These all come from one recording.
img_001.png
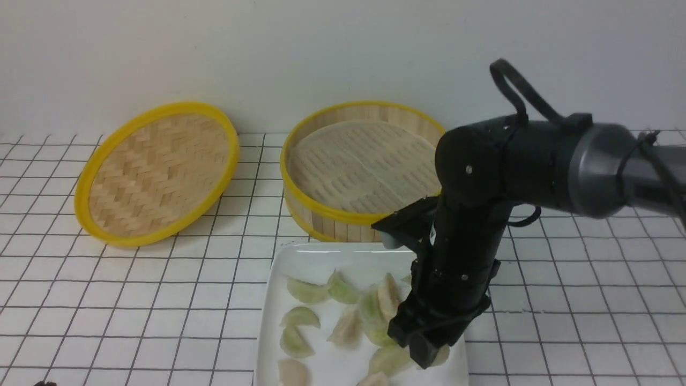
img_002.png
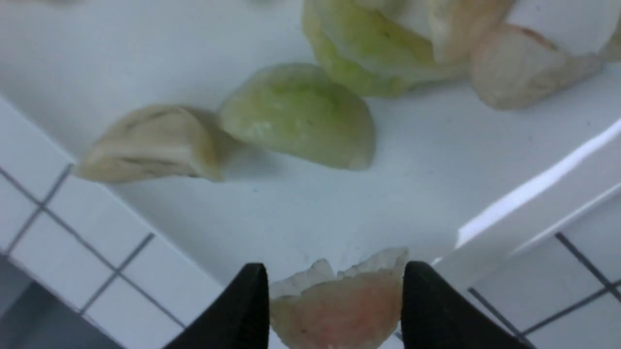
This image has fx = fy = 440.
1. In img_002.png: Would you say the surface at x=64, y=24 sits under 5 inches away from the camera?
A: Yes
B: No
B
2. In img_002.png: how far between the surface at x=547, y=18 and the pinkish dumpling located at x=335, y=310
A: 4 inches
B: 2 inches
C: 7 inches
A
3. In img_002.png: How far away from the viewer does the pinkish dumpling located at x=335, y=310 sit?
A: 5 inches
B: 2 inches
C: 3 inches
A
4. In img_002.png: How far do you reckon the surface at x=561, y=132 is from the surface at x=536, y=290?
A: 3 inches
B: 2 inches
A
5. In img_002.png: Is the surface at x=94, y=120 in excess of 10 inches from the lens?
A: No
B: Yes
A
